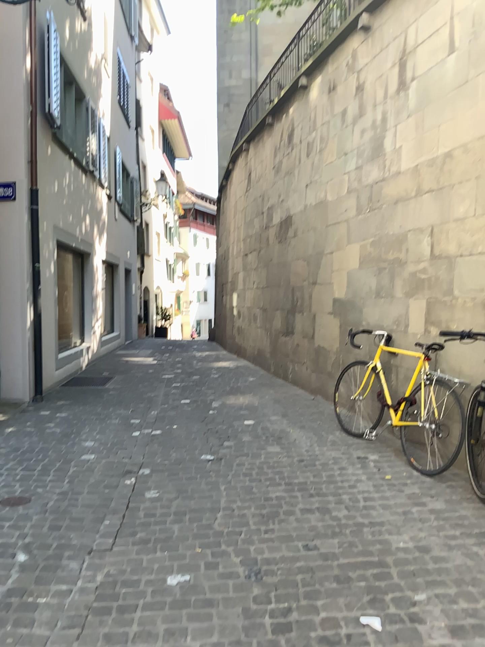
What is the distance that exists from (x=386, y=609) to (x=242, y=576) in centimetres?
65

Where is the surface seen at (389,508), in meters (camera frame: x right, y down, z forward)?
(0.87, 1.12, 3.23)

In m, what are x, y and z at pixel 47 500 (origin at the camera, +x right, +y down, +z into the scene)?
(-1.23, 1.12, 3.38)

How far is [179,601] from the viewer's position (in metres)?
2.32

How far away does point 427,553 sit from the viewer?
8.78 feet

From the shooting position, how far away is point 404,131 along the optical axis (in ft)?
15.6

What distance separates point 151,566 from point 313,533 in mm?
877

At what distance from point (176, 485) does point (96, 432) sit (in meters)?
1.57

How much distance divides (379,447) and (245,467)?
1148 millimetres

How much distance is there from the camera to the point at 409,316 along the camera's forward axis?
4.53 metres

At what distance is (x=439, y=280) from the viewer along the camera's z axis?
4.11 meters

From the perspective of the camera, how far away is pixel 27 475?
3803mm

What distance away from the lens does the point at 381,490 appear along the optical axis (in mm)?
3504

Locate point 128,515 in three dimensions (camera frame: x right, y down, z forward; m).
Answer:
(-0.68, 1.15, 3.20)

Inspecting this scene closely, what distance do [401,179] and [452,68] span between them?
0.96 metres

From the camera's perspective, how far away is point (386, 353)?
15.3 ft

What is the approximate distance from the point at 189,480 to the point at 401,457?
1627mm

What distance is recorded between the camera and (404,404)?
4.23 m
